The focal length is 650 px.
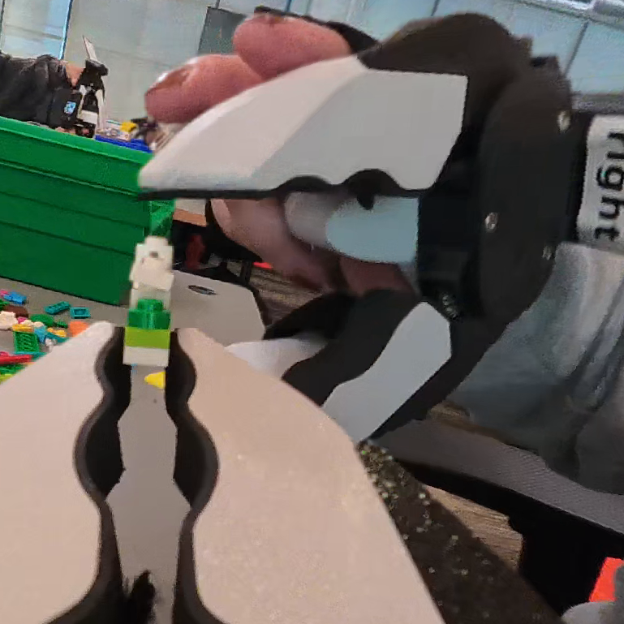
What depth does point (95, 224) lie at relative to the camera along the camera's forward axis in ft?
1.804

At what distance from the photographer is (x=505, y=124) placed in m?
0.201

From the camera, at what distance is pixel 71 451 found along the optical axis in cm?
8.6

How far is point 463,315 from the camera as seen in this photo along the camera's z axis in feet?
0.713

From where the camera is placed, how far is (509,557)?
0.562m

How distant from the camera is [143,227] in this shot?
1.832 feet

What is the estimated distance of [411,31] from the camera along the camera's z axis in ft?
0.549

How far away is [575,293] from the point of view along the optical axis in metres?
0.352
